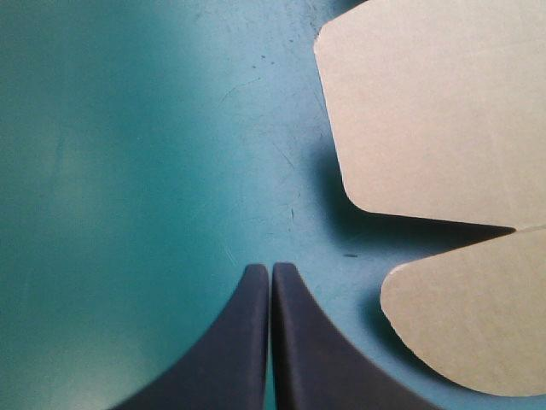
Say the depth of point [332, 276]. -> 29.8 cm.
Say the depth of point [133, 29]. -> 39.1 cm.
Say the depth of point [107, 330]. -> 28.8 cm.
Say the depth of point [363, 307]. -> 28.9 cm.
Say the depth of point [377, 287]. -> 29.4 cm.
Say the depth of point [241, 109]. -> 35.4 cm.
